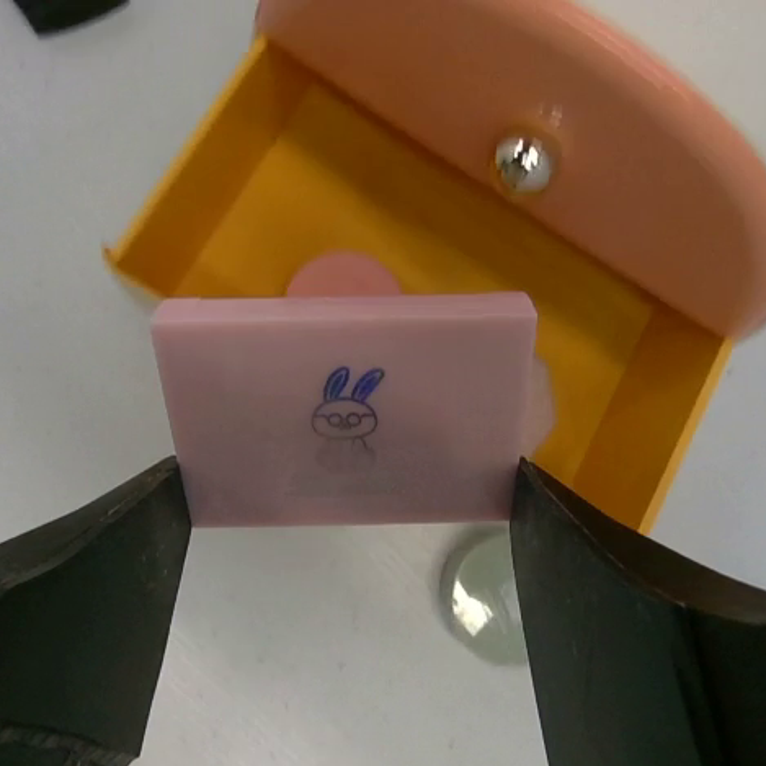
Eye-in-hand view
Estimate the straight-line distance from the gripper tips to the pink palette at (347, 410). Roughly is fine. 2 centimetres
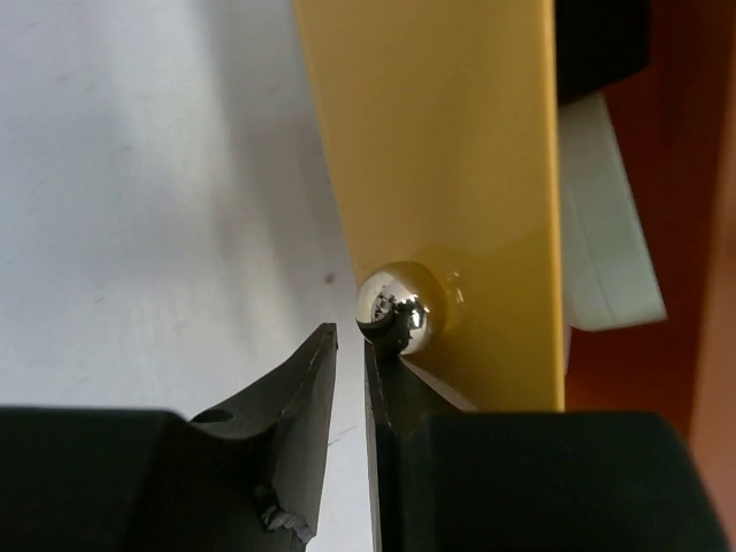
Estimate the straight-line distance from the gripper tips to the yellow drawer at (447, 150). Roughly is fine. 7 centimetres
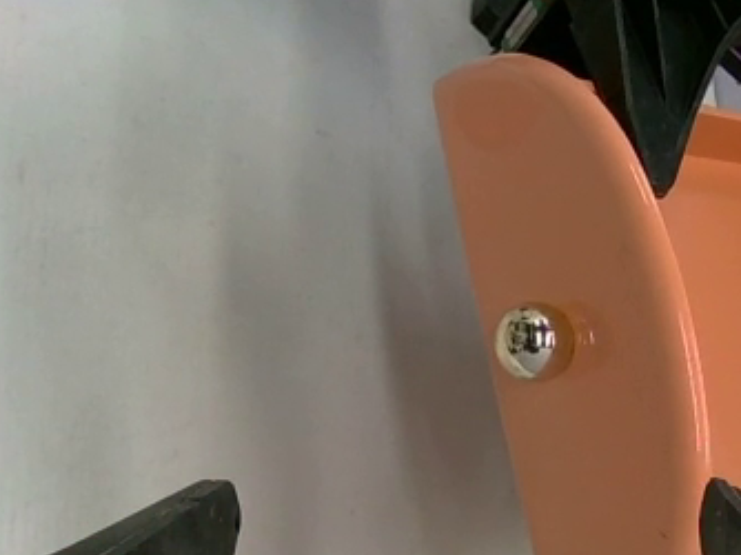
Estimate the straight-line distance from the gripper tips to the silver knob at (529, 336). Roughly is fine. 11 centimetres
